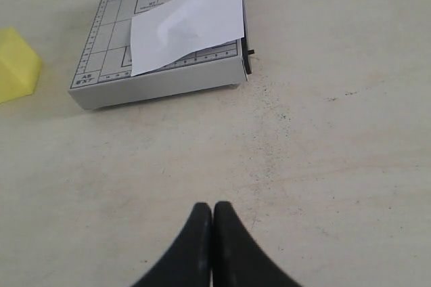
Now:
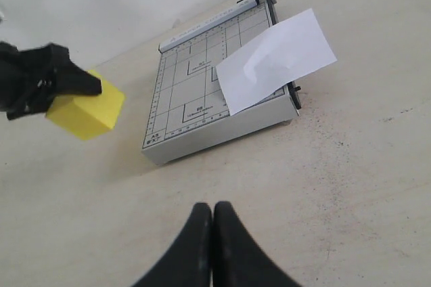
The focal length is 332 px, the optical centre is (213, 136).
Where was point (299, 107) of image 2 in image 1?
[249, 72]
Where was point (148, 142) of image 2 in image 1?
[78, 82]
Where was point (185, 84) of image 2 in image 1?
[130, 24]
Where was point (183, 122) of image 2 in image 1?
[122, 66]
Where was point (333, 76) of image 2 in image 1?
[287, 45]
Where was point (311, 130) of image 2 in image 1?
[257, 98]
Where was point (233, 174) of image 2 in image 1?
[170, 132]
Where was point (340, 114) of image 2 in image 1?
[288, 86]
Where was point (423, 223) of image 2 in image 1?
[346, 205]
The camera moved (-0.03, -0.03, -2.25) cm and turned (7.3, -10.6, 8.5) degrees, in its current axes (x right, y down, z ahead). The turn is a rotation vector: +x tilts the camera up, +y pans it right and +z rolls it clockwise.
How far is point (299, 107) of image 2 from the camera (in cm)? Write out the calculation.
Match in image 1: (249, 72)
Lens distortion: small
Corrected for the turn = (249, 72) rotated by (-7.3, 10.6, -8.5) degrees = (305, 104)
Shift in x = 305 - 299 = 6 px, too small to triangulate
Estimated depth ~ 33.9 cm
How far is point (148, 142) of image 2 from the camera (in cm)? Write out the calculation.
Match in image 1: (78, 82)
Lens distortion: small
Corrected for the turn = (78, 82) rotated by (-7.3, 10.6, -8.5) degrees = (143, 141)
Shift in x = 143 - 148 = -5 px, too small to triangulate
Estimated depth ~ 38.6 cm
